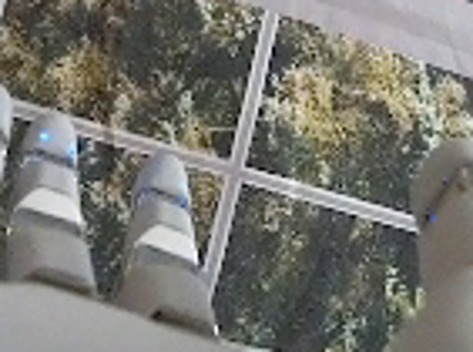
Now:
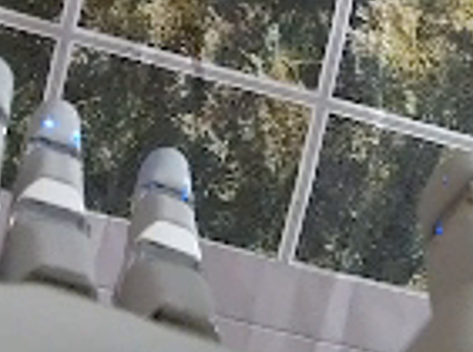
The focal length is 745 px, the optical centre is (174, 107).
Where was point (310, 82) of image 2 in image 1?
[223, 150]
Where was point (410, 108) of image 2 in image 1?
[324, 179]
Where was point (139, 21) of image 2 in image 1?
[48, 85]
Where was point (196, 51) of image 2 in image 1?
[106, 118]
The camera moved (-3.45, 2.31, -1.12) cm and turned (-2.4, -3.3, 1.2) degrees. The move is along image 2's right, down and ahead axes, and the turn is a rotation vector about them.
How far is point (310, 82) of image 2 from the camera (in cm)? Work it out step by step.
Match in image 1: (223, 150)
Lens distortion: small
With the camera's turn undone = (223, 150) rotated by (2.4, 3.3, -1.2) degrees = (267, 117)
Disparity in x = 267 - 310 = -43 px
Pixels from centre = 267 - 174 = 93 px
Depth = (focal length · move right - pixels from centre · move ahead) / disparity = (745 · (-3.45) - 93 · (-1.12)) / (-43) = (-2570.25 - (-104.16)) / (-43) = -2466.09 / (-43) = 57.4 cm
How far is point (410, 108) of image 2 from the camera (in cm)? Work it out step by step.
Match in image 1: (324, 179)
Lens distortion: small, but non-square pixels can throw off triangulation
Estimated depth ≈ 57.5 cm
